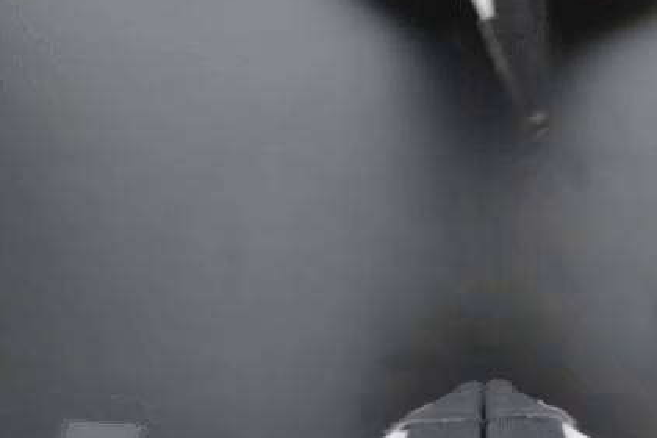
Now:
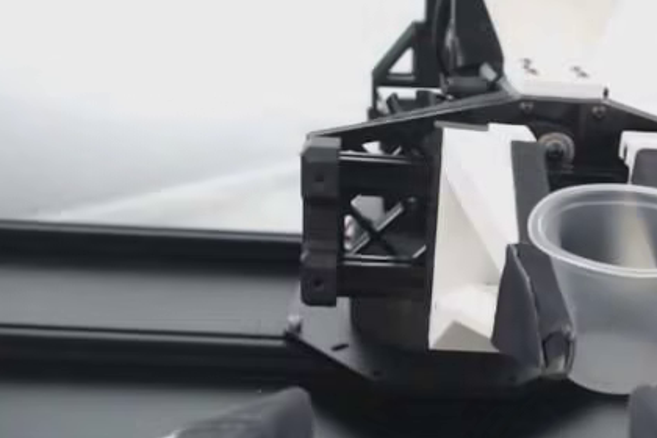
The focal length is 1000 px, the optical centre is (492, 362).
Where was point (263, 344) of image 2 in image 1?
out of view
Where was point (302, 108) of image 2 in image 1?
out of view
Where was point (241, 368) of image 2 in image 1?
out of view
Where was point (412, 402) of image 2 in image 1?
out of view
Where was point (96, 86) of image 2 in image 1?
out of view
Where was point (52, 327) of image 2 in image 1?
out of view
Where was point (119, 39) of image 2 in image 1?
out of view
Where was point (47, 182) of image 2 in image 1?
out of view
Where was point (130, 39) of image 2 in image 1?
out of view
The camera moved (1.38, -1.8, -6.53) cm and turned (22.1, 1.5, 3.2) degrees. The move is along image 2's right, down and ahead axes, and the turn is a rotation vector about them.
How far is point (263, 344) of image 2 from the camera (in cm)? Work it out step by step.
Same point in image 1: out of view, so can't triangulate
Depth ≈ 60.2 cm
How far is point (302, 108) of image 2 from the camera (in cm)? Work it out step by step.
Same point in image 1: out of view, so can't triangulate
Depth ≈ 84.2 cm
